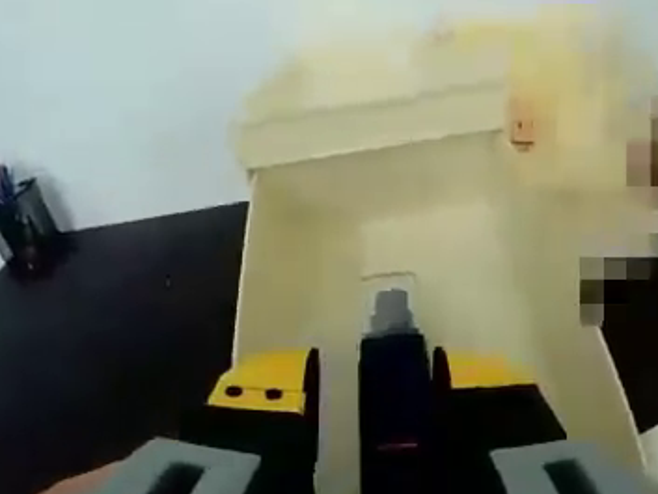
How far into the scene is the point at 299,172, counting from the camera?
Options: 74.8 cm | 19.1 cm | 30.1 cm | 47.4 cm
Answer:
19.1 cm
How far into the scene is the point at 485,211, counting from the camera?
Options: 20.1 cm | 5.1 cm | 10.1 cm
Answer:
20.1 cm
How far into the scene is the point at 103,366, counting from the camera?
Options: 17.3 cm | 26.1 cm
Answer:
26.1 cm
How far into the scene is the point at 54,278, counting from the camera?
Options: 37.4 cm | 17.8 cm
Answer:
37.4 cm
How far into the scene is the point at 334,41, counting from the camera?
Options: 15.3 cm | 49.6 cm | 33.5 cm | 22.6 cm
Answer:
33.5 cm
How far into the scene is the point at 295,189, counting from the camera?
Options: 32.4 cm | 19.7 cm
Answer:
19.7 cm
